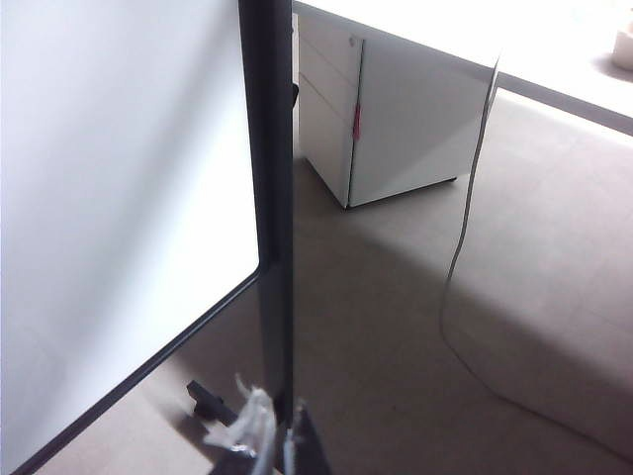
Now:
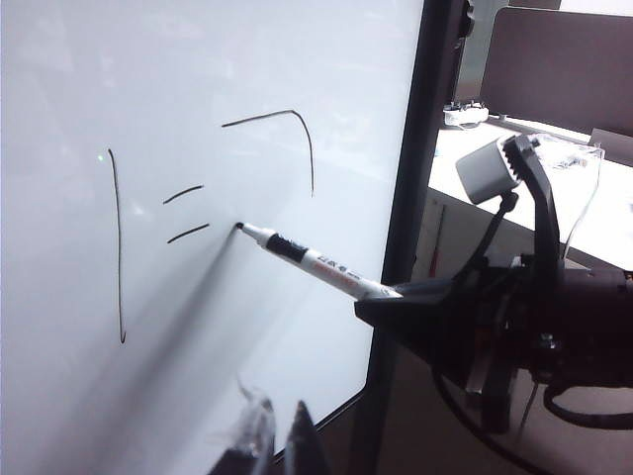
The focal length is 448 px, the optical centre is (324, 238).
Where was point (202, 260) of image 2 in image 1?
out of view
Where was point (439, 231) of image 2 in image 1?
[359, 79]
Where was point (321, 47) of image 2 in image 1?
out of view
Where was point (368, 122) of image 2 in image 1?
out of view
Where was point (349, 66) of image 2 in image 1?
out of view
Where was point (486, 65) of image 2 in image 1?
out of view
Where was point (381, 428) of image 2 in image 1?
[289, 306]
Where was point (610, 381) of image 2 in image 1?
moved
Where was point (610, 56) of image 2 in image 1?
out of view
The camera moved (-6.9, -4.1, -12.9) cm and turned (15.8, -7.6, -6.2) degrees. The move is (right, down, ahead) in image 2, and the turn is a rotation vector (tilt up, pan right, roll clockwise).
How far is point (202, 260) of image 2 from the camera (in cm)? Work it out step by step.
Match in image 1: out of view, so can't triangulate
Depth by eye ≈ 31.4 cm
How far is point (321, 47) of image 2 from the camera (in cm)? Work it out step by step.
Match in image 1: out of view, so can't triangulate
Depth by eye ≈ 31.7 cm
